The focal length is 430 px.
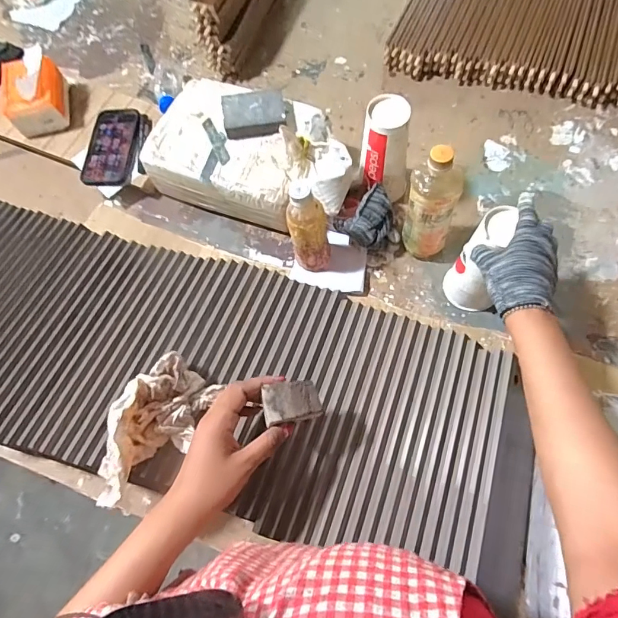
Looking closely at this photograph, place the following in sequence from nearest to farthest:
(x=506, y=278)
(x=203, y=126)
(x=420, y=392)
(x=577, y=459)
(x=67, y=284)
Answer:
(x=577, y=459) → (x=506, y=278) → (x=420, y=392) → (x=67, y=284) → (x=203, y=126)

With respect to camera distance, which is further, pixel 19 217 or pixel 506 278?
pixel 19 217

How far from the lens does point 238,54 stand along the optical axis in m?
0.876

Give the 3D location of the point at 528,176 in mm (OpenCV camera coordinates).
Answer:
(398, -239, 760)

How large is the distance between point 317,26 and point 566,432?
36.85 inches

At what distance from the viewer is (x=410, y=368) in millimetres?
537

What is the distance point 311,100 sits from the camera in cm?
86.3

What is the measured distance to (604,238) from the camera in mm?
698

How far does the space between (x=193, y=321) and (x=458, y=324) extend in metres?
0.392

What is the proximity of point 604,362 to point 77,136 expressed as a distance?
3.246 feet

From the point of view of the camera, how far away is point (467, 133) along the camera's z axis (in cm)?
80.2

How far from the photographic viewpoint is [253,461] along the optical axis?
40.7 cm

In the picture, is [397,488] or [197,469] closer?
[197,469]

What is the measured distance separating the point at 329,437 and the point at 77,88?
865 mm

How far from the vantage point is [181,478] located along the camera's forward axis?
1.335 ft

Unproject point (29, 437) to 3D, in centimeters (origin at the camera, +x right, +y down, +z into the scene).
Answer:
(-33.3, 15.4, 52.9)

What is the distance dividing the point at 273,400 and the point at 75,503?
1413mm

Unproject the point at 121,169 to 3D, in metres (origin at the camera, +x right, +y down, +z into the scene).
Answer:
(-0.331, -0.247, 0.783)

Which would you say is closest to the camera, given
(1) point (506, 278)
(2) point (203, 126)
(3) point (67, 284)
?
(1) point (506, 278)

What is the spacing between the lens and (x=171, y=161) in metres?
0.705

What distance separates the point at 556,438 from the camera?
0.373m

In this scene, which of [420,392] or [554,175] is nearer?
[420,392]

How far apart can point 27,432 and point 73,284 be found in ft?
0.688
